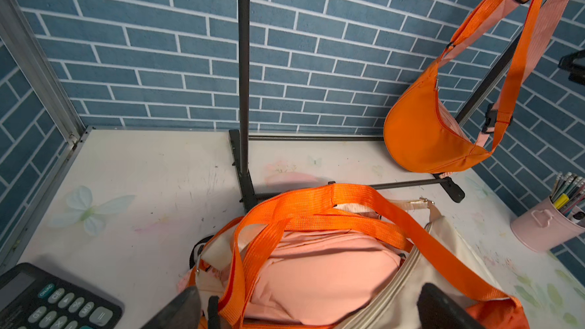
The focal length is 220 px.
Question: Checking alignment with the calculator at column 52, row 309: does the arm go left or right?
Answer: It's left for the calculator at column 52, row 309.

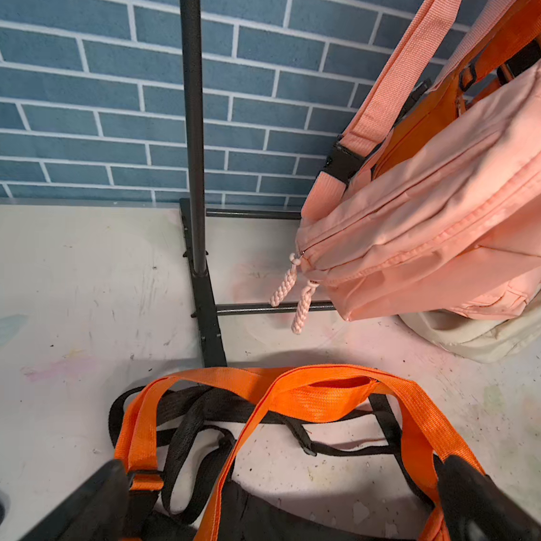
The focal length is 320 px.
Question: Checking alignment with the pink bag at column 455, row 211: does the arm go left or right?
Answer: It's right for the pink bag at column 455, row 211.

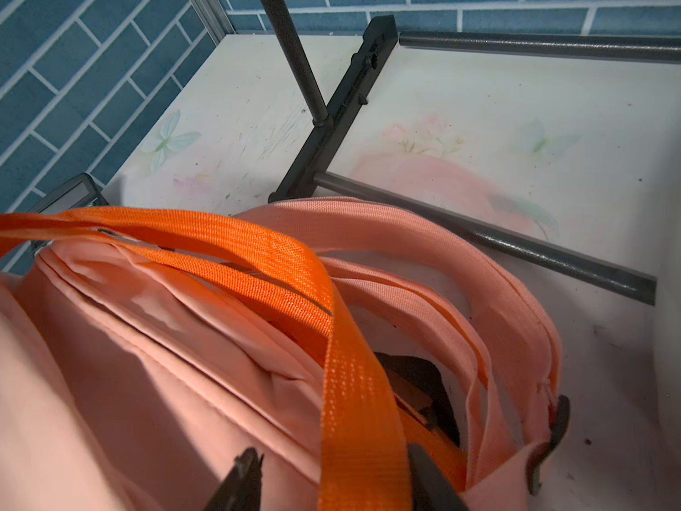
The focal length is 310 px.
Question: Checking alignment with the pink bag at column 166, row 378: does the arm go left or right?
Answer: It's left for the pink bag at column 166, row 378.

